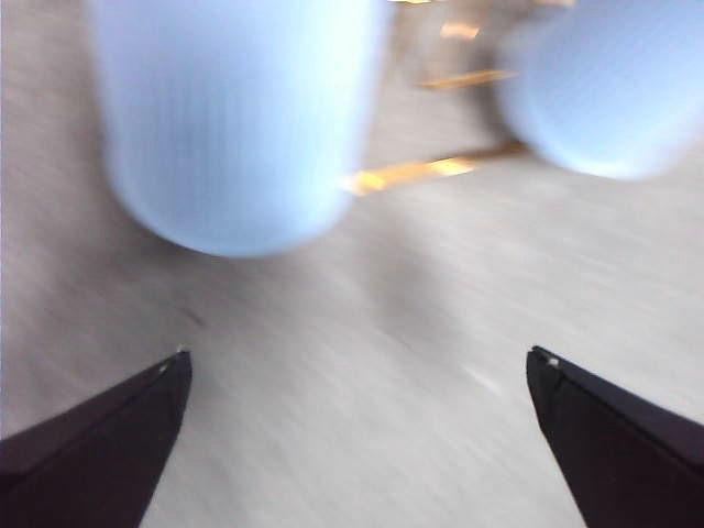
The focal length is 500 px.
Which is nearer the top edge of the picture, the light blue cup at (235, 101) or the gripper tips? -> The light blue cup at (235, 101) is nearer the top of the picture than the gripper tips.
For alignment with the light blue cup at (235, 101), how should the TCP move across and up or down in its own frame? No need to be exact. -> The in-plane displacement from the gripper axis to the light blue cup at (235, 101) amounts to 3 centimetres to the left and 7 centimetres up.
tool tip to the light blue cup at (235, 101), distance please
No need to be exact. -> The light blue cup at (235, 101) is 7 centimetres away.
